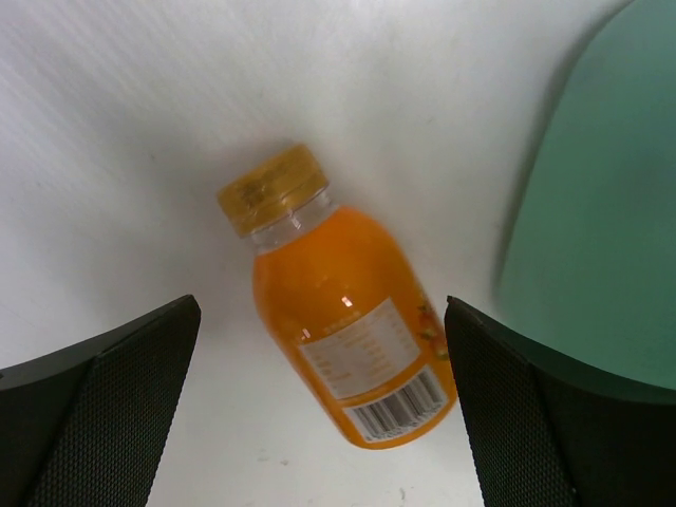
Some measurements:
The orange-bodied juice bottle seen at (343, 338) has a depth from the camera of 13.9 centimetres.
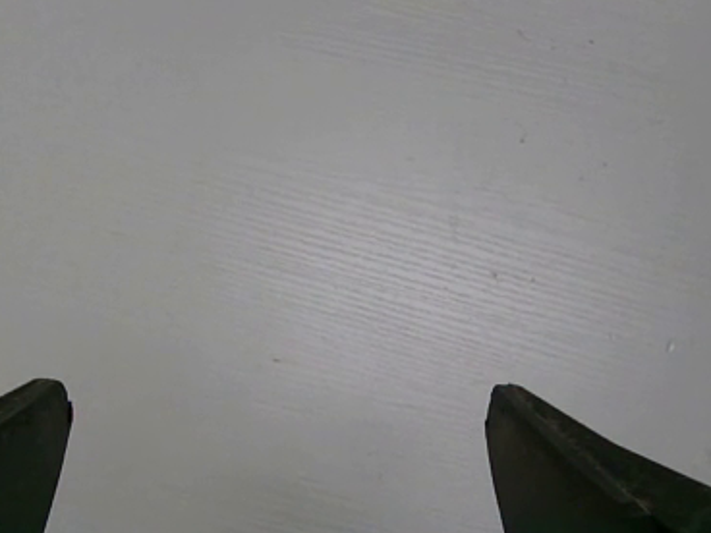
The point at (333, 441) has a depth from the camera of 36.1 centimetres.
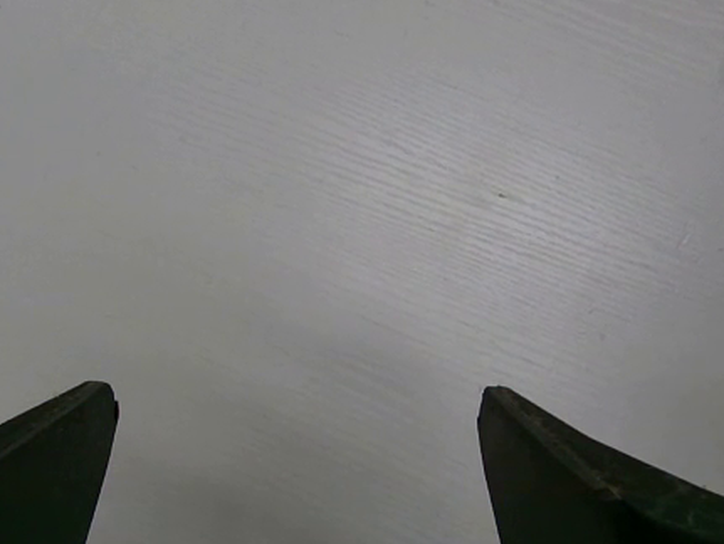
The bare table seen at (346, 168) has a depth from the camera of 29.9 centimetres.
